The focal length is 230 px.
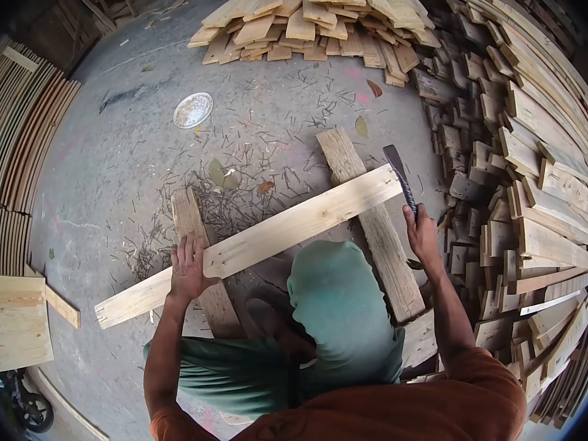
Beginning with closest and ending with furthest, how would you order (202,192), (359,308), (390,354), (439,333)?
(359,308), (390,354), (439,333), (202,192)

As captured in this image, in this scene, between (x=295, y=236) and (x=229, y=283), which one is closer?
(x=295, y=236)

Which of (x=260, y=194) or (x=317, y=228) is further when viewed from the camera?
(x=260, y=194)

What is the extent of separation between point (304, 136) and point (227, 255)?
0.493 metres

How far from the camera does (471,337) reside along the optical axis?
0.994 ft

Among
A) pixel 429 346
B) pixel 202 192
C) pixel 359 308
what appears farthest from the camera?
pixel 202 192

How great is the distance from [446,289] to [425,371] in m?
0.425

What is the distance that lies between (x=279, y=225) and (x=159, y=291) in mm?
430

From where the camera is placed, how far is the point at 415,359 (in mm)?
513

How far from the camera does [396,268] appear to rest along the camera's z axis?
0.585 m

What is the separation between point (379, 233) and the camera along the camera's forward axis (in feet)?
1.992

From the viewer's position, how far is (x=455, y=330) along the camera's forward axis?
1.043 ft

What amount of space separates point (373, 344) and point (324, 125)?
0.756 m

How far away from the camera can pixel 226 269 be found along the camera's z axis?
1.910 feet

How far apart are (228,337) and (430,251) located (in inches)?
21.77

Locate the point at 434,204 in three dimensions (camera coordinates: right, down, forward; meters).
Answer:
(0.516, -0.061, 0.714)

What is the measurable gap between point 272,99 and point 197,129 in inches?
13.04

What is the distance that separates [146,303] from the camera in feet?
1.894

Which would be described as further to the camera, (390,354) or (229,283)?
(229,283)

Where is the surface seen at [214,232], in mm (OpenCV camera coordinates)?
(-262, 40, 711)

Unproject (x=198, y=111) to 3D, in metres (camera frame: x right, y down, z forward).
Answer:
(-0.410, -0.466, 0.825)

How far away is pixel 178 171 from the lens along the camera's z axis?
783 mm

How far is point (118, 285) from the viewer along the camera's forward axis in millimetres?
707
